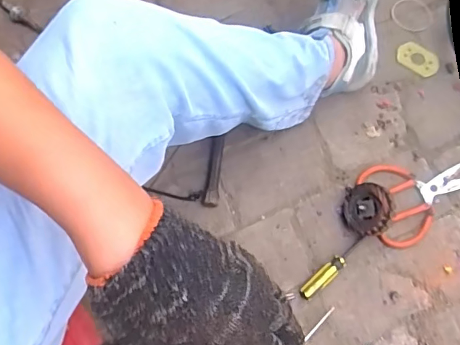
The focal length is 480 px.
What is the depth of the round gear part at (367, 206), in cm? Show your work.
Endpoints: (366, 182), (366, 236)
Physical span ≈ 8.1 cm
Apparent span = 236 − 182 = 54 px
Depth = focal length × physical span / apparent span = 480 × 8.1 / 54 = 72.0 cm
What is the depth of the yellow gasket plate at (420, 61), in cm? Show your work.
Endpoints: (398, 47), (437, 71)
Physical span ≈ 8.0 cm
Apparent span = √((437 − 398)² + (71 − 47)²) = 46 px
Depth = focal length × physical span / apparent span = 480 × 8.0 / 46 = 83.5 cm
